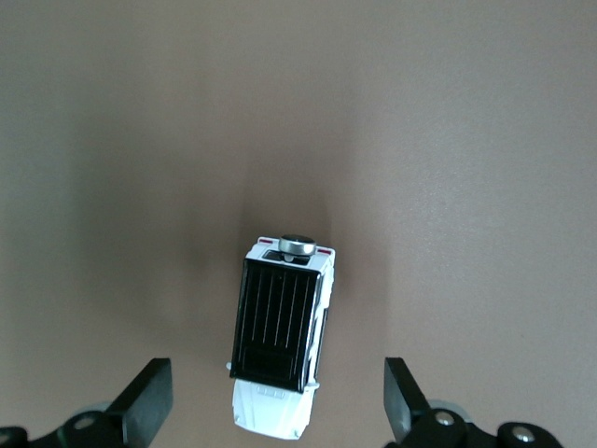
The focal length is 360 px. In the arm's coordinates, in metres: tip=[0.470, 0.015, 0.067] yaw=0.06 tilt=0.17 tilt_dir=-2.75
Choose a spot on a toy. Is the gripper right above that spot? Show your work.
Toy: pixel (280, 341)
Going straight down, the gripper lands at: (291, 335)
Error right in the image: about -0.006 m
Error up in the image: about -0.004 m
Image right, in the arm's axes = (cos(yaw), sin(yaw)) = (cos(0.06), sin(0.06)) = (0.998, 0.060)
Image up, in the arm's axes = (-sin(yaw), cos(yaw)) = (-0.060, 0.998)
Move = error right * image right + error up * image up = -0.006 * (0.998, 0.060) + (-0.004) * (-0.060, 0.998) = (-0.006, -0.004) m
Target = tip + move = (0.470, 0.015) + (-0.006, -0.004) = (0.464, 0.011) m
Distance to move = sqrt((-0.006)^2 + (-0.004)^2) = 0.007 m
Lined up (within 0.02 m)? 0.007 < 0.02, so yes
